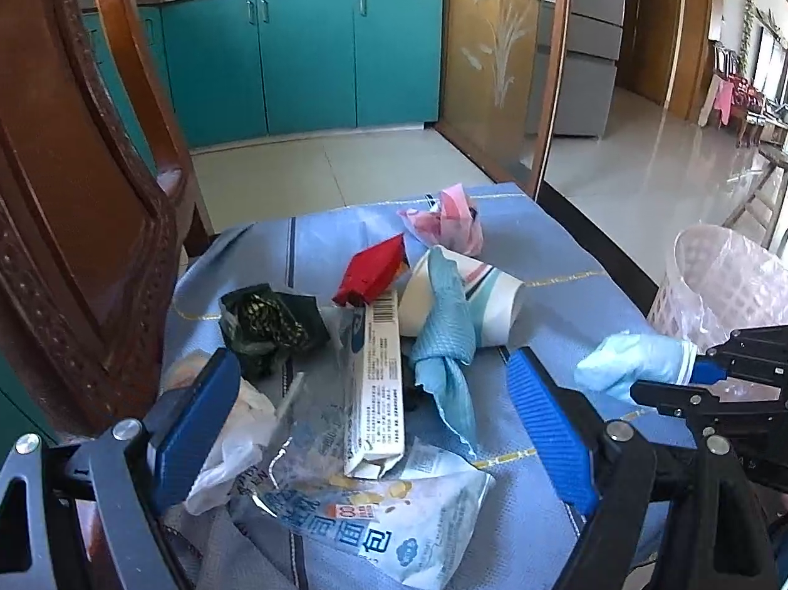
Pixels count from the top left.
Prompt: Right or left: which direction should I push the dark bag at pixel (262, 327) to widen its gap from the photo's centre line?
a. left
b. right
Response: a

Prompt: Turn the image a quarter turn anticlockwise: which of the red wrapper at pixel (372, 269) or the bread wrapper at pixel (388, 524) is then nearer the right-hand edge?
a. the red wrapper
b. the bread wrapper
Response: b

Prompt: Cropping away the lower part of the picture bit by bit, which of the bread wrapper at pixel (388, 524) or the red wrapper at pixel (372, 269) is the last to remain?
a. the red wrapper
b. the bread wrapper
Response: a

